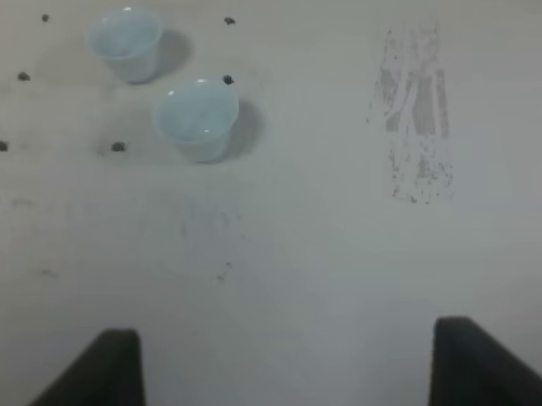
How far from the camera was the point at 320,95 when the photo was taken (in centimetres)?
50.8

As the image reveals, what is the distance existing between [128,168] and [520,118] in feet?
0.909

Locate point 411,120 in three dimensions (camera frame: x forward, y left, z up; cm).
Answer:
(49.0, -10.0, 5.9)

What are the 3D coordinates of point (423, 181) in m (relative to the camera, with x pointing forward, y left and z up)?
(0.457, -0.102, 0.015)

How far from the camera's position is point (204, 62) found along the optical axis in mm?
537

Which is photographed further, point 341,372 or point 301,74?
point 301,74

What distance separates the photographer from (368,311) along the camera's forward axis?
0.404m

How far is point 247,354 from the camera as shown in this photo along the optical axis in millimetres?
392

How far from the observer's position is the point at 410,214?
44.2 centimetres

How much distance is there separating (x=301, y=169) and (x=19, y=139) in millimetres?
209

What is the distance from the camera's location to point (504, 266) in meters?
0.417

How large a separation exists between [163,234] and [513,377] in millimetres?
348

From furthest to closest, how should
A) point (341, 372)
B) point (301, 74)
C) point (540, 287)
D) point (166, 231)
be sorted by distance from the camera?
1. point (301, 74)
2. point (166, 231)
3. point (540, 287)
4. point (341, 372)

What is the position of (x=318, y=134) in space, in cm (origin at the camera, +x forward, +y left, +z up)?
(48.7, -3.4, 4.9)

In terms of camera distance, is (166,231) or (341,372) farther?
(166,231)

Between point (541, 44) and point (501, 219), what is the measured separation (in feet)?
0.563

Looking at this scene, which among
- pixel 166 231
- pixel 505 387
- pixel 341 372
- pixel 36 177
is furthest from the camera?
pixel 36 177

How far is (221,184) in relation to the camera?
1.526ft

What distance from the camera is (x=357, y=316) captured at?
0.402 meters

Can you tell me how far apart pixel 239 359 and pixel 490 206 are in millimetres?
188

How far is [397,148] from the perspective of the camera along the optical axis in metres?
0.475

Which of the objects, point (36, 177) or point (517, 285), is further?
point (36, 177)

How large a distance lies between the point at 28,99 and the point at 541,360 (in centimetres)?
48.7
